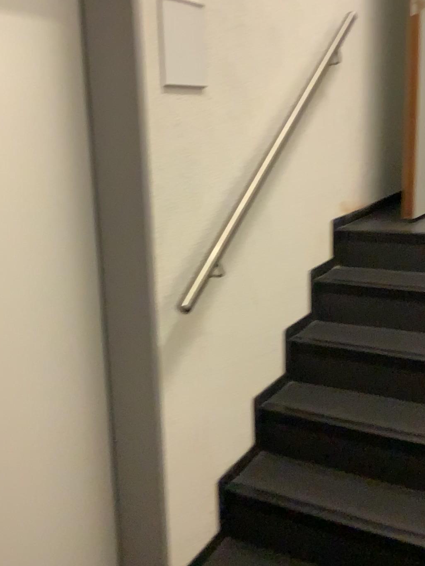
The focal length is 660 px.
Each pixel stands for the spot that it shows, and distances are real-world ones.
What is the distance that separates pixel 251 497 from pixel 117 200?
106 cm

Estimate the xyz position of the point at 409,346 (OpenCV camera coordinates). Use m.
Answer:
(0.70, 0.22, 2.37)

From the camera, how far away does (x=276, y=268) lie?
2.43 meters

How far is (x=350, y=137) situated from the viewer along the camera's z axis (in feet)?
10.1

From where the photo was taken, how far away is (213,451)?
211cm

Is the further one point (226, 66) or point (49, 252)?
point (226, 66)

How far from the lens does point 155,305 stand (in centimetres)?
172

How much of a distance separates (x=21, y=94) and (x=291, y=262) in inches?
54.7

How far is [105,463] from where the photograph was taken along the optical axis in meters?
1.80

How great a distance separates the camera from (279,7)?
2257mm

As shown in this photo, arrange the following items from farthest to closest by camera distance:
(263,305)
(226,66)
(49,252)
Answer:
(263,305) → (226,66) → (49,252)

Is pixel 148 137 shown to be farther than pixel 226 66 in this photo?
No

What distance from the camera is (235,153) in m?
2.05

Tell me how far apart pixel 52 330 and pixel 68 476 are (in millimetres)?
390

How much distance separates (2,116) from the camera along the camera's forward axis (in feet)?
4.53

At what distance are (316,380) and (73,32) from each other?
4.93 feet

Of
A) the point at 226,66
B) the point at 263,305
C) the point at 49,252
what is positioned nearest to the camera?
the point at 49,252

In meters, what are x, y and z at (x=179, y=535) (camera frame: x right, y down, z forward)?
(-0.10, 0.73, 1.95)

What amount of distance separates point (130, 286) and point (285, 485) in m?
0.91

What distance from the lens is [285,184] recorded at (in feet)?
7.93

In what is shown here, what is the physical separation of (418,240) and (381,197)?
26.5 inches

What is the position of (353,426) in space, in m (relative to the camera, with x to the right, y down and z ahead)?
(0.45, 0.46, 2.15)
